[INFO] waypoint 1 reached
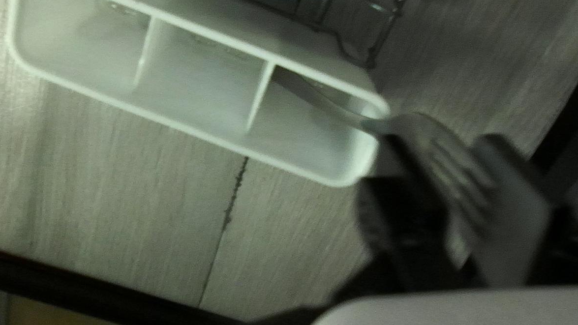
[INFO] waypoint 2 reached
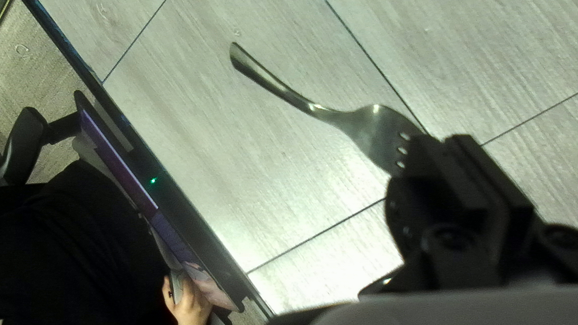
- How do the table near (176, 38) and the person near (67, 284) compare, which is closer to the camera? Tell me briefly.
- The table, by the look of it.
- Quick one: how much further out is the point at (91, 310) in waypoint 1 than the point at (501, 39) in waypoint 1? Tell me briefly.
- Something like 8.8 centimetres.
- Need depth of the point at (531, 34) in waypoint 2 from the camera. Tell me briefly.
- I'd say 43.2 centimetres.
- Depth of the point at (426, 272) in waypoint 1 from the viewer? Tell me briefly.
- 11.2 centimetres from the camera.
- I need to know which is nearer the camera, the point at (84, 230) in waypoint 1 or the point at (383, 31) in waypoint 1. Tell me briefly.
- The point at (383, 31) in waypoint 1 is the nearer one.
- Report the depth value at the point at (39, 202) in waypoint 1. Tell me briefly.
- Approximately 36.4 centimetres.
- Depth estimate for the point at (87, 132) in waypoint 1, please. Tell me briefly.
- I'd estimate 33.6 centimetres.
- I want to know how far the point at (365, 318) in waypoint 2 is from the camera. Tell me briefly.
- It's roughly 8.2 centimetres from the lens.
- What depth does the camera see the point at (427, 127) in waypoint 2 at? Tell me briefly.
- About 49.8 centimetres from the camera.
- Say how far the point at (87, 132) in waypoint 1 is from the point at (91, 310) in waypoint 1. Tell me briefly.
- 14.6 centimetres or so.
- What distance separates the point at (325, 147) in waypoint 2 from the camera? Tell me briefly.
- The camera is 55.5 centimetres from the point at (325, 147) in waypoint 2.
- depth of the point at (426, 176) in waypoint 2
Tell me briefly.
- 14.5 centimetres from the camera.
